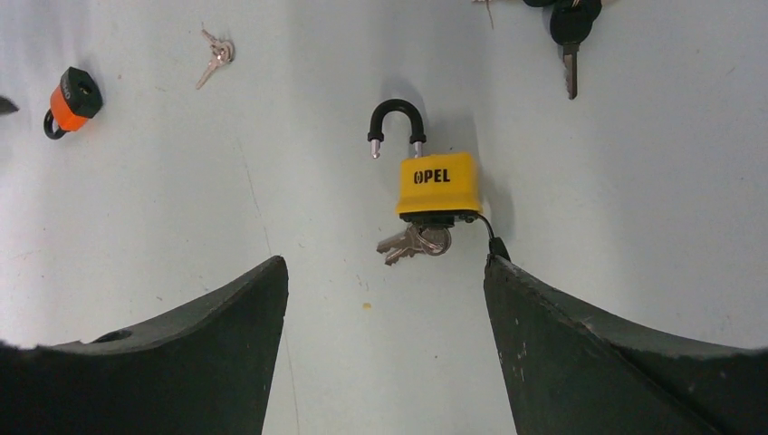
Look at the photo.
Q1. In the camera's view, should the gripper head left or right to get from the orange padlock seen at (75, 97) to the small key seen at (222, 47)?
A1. Right.

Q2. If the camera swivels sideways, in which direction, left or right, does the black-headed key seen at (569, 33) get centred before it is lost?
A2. Right.

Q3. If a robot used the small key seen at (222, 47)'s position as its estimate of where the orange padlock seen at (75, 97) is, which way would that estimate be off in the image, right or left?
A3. Right.

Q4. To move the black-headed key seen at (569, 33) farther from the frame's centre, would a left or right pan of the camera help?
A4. Left.

